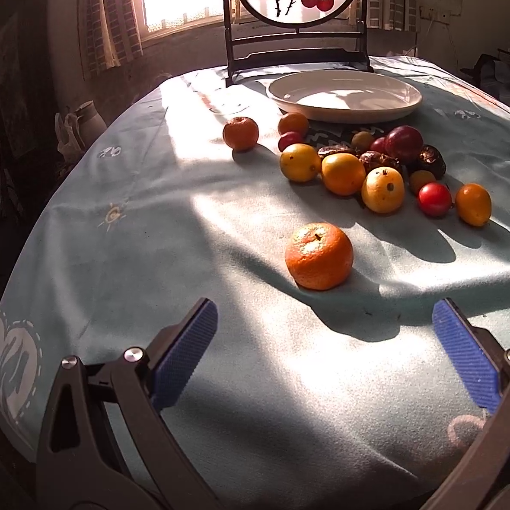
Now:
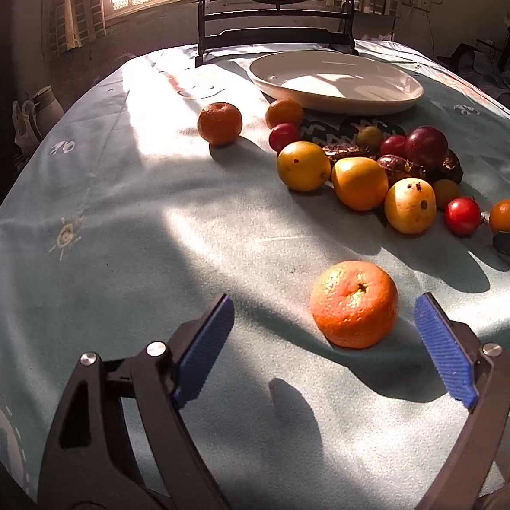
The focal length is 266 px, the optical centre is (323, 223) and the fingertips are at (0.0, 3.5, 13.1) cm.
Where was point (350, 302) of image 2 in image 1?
[307, 247]
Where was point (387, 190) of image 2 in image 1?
[364, 178]
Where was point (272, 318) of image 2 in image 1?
[258, 265]
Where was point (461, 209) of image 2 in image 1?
[430, 192]
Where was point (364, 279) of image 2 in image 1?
[321, 232]
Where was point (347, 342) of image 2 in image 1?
[306, 280]
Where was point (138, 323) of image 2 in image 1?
[162, 270]
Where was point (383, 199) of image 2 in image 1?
[360, 185]
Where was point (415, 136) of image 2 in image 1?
[393, 134]
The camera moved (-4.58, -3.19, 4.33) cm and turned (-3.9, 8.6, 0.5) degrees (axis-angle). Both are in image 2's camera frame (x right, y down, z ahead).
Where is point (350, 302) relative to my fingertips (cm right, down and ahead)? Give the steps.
Match in image 1: (307, 247)
Lens distortion: small
With the camera's turn undone = (307, 247) rotated by (3.9, -8.6, -0.5) degrees = (267, 229)
Parallax in x = 267 - 350 = -83 px
Pixels from centre = 267 - 323 = -56 px
Depth = (focal length * move right - pixels from centre * move ahead) / parallax = (266 * (-4.58) - (-56) * 4.33) / (-83) = (-1218.28 - (-242.48)) / (-83) = -975.8 / (-83) = 11.8 cm
Right of the camera = (x - centre x) * depth / focal length = (350 - 323) * 11.8 / 266 = 1.2 cm
Down from the camera = (y - centre y) * depth / focal length = (302 - 223) * 11.8 / 266 = 3.5 cm
From the fingertips = (right, down, depth) - fingertips = (1.2, 3.5, 11.8) - (0.0, 3.5, 13.1) = (1.2, 0.0, -1.3) cm
Between the fingers? yes
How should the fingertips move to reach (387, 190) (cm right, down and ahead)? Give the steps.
Match in image 1: (364, 178)
Lens distortion: small
With the camera's turn undone = (364, 178) rotated by (3.9, -8.6, -0.5) degrees = (324, 160)
Parallax in x = 324 - 387 = -63 px
Pixels from centre = 324 - 323 = 1 px
Depth = (focal length * move right - pixels from centre * move ahead) / parallax = (266 * (-4.58) - 1 * 4.33) / (-63) = (-1218.28 - 4.33) / (-63) = -1222.61 / (-63) = 19.4 cm
Right of the camera ≈ 4.8 cm
Down from the camera ≈ -2.5 cm
From the fingertips = (right, down, depth) - fingertips = (4.8, -2.5, 19.4) - (0.0, 3.5, 13.1) = (4.8, -6.0, 6.3) cm
Between the fingers? no
